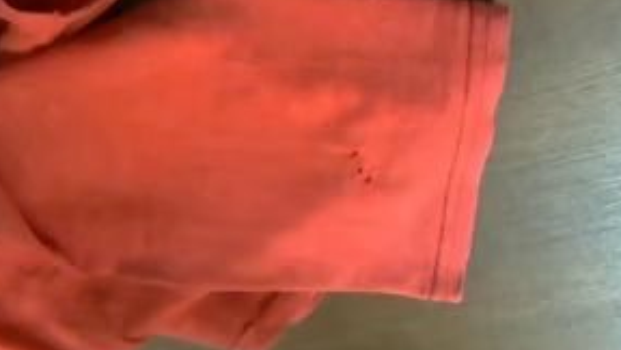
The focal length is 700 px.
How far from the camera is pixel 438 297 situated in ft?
1.129

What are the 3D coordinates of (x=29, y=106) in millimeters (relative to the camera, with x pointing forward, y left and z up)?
(291, 121, 29)

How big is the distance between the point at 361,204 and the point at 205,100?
85mm

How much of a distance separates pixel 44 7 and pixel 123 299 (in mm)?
149

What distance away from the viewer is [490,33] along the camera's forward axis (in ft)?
0.974

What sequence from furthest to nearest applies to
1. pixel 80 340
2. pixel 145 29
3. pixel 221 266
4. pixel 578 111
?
pixel 80 340 > pixel 221 266 > pixel 578 111 > pixel 145 29

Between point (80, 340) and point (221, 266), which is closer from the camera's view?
point (221, 266)

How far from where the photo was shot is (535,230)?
0.334 m

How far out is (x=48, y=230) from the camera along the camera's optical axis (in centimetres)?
32.8

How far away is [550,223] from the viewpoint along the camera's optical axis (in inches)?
13.09

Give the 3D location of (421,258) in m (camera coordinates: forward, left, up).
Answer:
(0.337, -0.052, -0.039)

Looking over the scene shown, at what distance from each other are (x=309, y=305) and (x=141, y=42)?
15.5cm

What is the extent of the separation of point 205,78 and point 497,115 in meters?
0.128

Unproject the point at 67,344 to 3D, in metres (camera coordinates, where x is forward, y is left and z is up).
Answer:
(0.360, 0.128, -0.089)

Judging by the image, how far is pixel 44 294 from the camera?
0.351 metres

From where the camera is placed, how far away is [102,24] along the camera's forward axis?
0.973 ft

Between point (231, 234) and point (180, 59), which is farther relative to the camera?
point (231, 234)

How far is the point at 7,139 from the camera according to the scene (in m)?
0.298

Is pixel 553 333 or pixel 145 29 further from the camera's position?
pixel 553 333

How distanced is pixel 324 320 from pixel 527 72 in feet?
0.514

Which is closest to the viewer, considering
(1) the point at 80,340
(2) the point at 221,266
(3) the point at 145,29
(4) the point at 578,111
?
(3) the point at 145,29

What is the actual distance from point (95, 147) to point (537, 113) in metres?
0.195

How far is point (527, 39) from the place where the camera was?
0.300 metres
